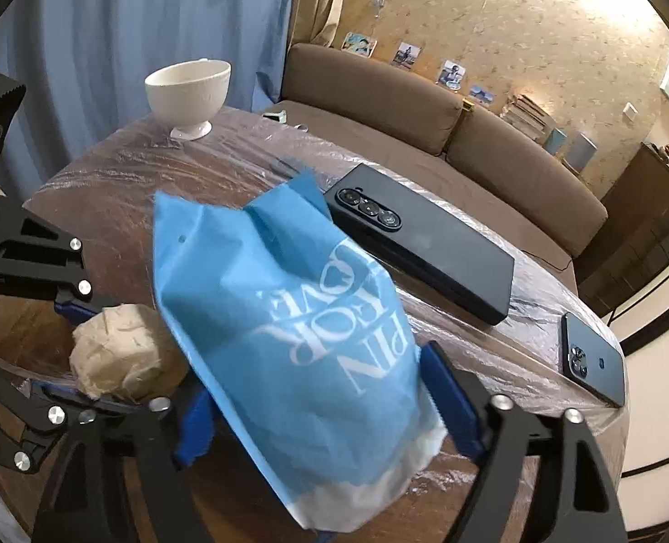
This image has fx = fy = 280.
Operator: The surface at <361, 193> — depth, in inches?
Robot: Its depth is about 8.0 in.
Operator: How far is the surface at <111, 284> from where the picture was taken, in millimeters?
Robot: Roughly 140 mm from the viewpoint.
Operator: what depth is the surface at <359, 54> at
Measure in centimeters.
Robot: That's 119.0 cm.
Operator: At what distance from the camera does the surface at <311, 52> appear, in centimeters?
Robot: 111.9 cm from the camera.
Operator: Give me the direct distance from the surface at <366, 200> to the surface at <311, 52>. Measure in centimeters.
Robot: Roughly 142.5 cm.
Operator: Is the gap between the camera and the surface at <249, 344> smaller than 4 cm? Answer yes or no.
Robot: no
